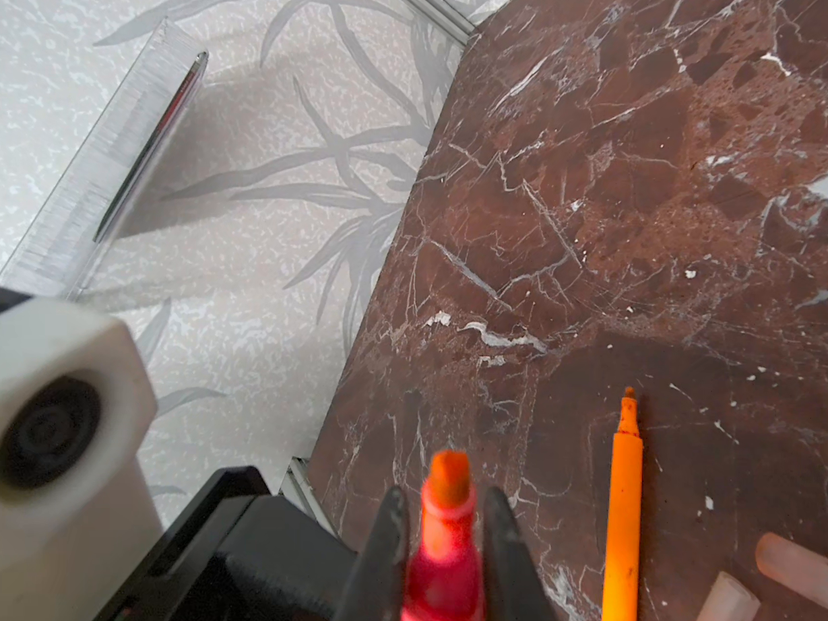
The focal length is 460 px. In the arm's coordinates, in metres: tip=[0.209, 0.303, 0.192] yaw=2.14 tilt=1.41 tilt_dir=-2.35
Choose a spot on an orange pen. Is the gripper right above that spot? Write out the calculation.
Orange pen: at (627, 498)
Spot straight below the gripper: (825, 616)
Gap right in the picture: about -0.062 m
Gap up in the picture: about 0.055 m
Picture right, in the arm's axes = (cos(yaw), sin(yaw)) = (cos(2.14), sin(2.14)) = (-0.539, 0.842)
Picture up, in the arm's axes = (-sin(yaw), cos(yaw)) = (-0.842, -0.539)
Move = gap right * picture right + gap up * picture up = -0.062 * (-0.539, 0.842) + 0.055 * (-0.842, -0.539) = (-0.013, -0.082) m
Target = tip + move = (0.209, 0.303) + (-0.013, -0.082) = (0.196, 0.221) m
Length of the move = sqrt((-0.013)^2 + (-0.082)^2) = 0.083 m
Lined up (within 0.02 m)? 0.083 >= 0.02, so no
